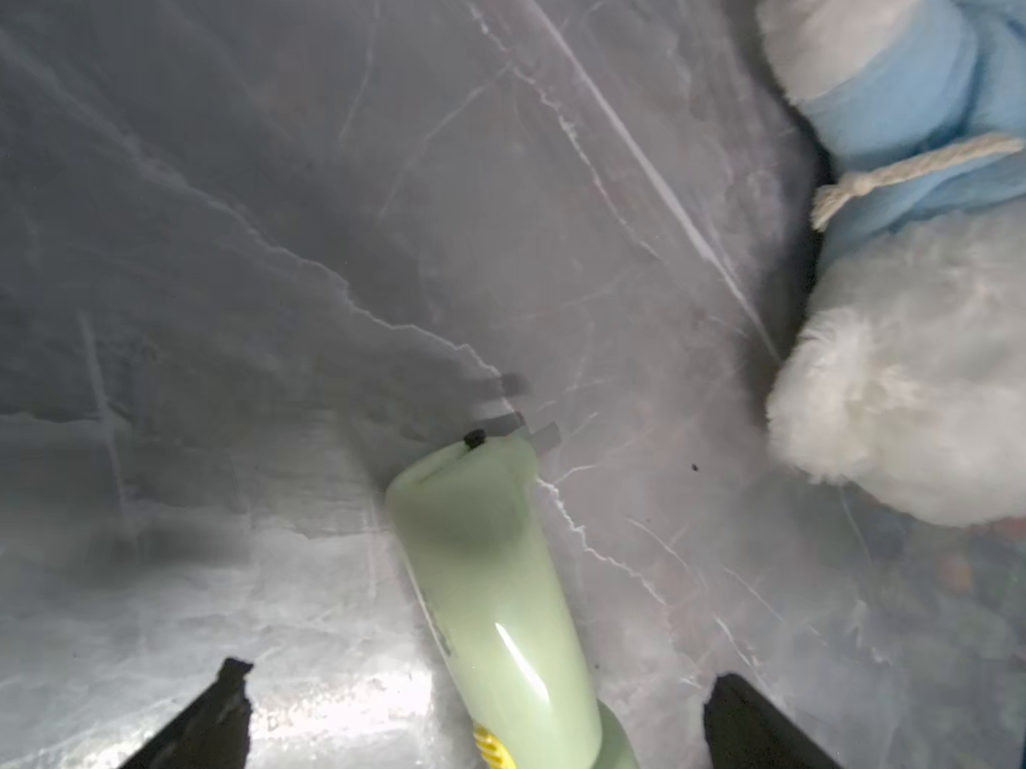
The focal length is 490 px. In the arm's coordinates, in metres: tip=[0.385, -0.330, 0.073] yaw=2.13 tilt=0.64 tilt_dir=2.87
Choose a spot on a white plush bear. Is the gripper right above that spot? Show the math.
White plush bear: pixel (1008, 330)
Where the gripper would land: (425, 626)
Error right in the image ≈ 0.158 m
Error up in the image ≈ 0.072 m
Image right, in the arm's axes = (cos(yaw), sin(yaw)) = (cos(2.13), sin(2.13)) = (-0.531, 0.848)
Image up, in the arm's axes = (-sin(yaw), cos(yaw)) = (-0.848, -0.531)
Move = error right · image right + error up · image up = 0.158 · (-0.531, 0.848) + 0.072 · (-0.848, -0.531) = (-0.145, 0.096) m
New position = tip + move = (0.385, -0.330) + (-0.145, 0.096) = (0.240, -0.234) m
Distance to move = √((-0.145)² + 0.096²) = 0.174 m
Lined up (within 0.02 m)? 0.174 ≥ 0.02, so no
